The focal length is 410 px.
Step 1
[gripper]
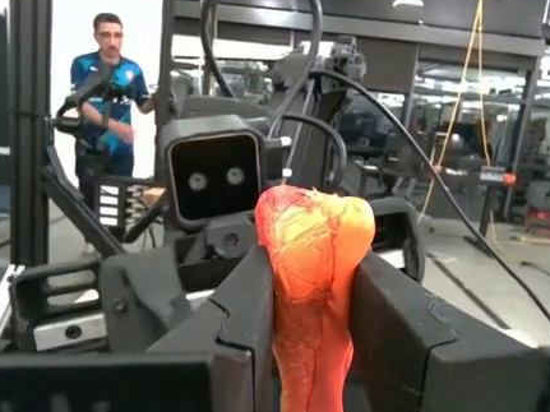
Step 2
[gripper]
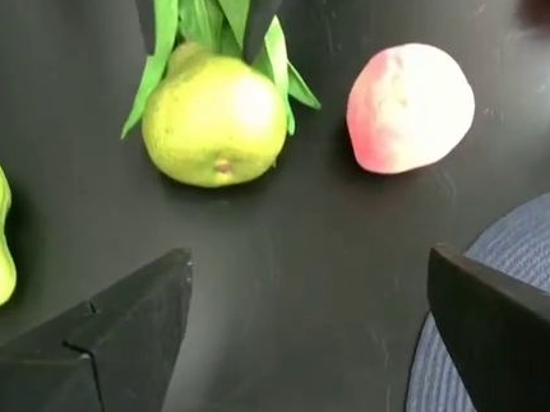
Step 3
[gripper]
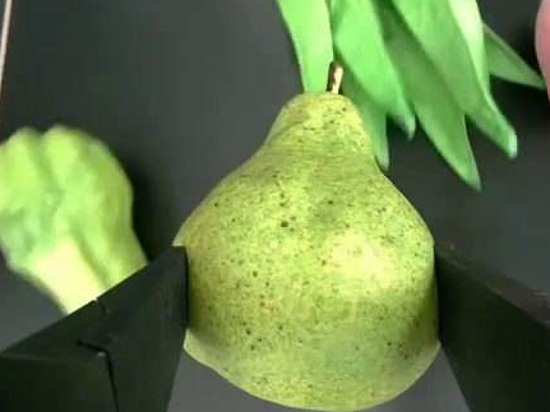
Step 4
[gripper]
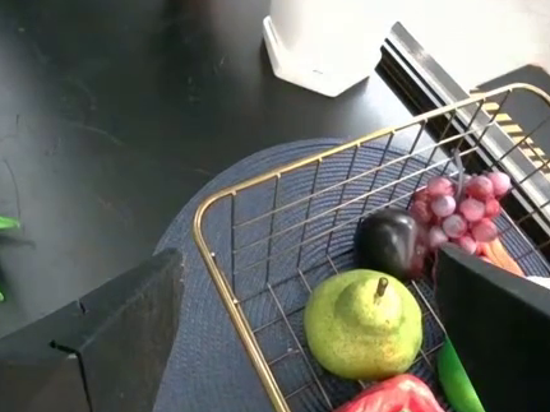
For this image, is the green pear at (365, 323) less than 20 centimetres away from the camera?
no
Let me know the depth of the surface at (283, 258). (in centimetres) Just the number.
33.9
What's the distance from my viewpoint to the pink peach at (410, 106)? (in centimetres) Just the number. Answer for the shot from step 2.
22.8
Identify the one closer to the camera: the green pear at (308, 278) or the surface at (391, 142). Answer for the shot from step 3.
green pear at (308, 278)
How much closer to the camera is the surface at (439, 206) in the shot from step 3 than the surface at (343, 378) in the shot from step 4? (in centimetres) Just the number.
7.3
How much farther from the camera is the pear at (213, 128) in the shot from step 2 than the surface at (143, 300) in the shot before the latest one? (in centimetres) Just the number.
13.6
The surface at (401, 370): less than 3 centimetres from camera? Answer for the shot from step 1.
no
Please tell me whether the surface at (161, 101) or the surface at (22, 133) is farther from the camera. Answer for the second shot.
surface at (22, 133)
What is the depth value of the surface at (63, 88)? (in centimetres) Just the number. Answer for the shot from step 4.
38.2
